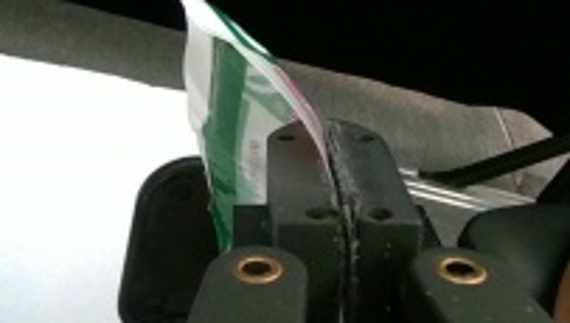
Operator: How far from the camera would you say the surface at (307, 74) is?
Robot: 163.7 cm
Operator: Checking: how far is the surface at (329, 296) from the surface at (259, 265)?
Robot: 1.4 cm
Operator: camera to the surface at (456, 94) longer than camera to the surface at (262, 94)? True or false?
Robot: true
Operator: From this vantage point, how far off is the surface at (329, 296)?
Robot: 8.4 cm
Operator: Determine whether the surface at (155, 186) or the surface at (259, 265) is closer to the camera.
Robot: the surface at (259, 265)
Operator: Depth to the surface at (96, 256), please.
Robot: 33.4 cm
